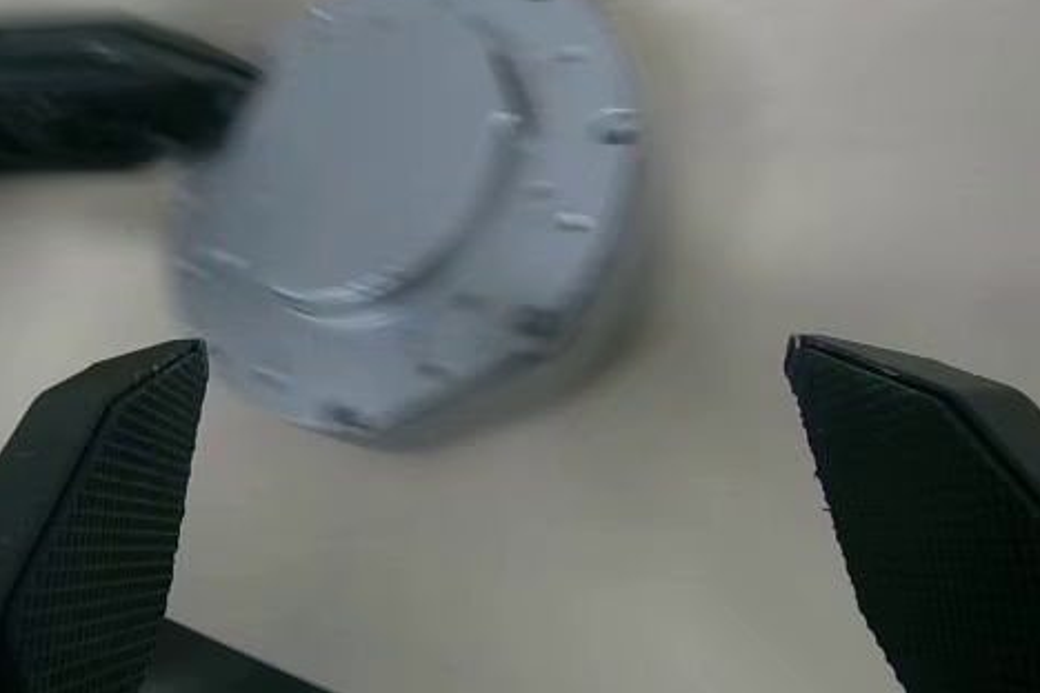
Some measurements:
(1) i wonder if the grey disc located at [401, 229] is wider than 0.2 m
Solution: No
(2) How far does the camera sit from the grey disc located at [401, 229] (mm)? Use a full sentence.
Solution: The grey disc located at [401, 229] lies at roughly 145 mm from the camera.
